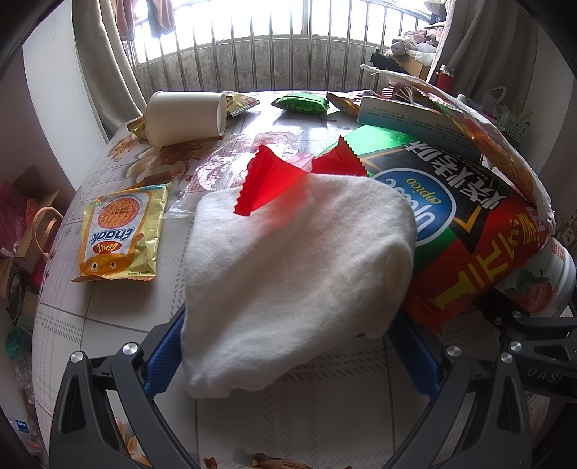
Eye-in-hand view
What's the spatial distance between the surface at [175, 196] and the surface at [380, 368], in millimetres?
About 203mm.

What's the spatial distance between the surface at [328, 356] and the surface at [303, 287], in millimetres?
About 52mm.

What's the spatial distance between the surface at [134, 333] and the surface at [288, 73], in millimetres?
About 2037mm.

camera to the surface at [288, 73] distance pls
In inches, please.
About 58.6in.

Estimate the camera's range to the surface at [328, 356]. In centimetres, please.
About 10.5cm.

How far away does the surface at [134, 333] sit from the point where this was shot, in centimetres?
About 10.9cm.

